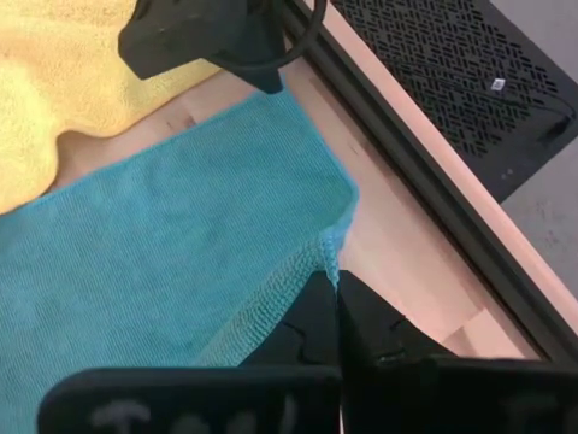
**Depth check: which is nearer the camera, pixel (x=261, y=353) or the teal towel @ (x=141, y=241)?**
pixel (x=261, y=353)

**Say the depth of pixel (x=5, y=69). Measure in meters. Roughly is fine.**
I'd say 0.28 m.

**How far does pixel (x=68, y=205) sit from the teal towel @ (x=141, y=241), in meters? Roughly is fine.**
They're about 0.06 m apart.

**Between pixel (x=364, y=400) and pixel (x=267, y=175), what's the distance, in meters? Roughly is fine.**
Close to 0.22 m.

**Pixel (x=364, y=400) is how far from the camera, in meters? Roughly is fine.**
Somewhere near 0.07 m.

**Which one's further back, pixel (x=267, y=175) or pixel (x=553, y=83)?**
Pixel (x=553, y=83) is the more distant one.

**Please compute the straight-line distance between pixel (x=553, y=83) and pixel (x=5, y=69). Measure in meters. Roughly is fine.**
My estimate is 0.69 m.

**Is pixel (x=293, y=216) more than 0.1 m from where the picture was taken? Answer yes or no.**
Yes

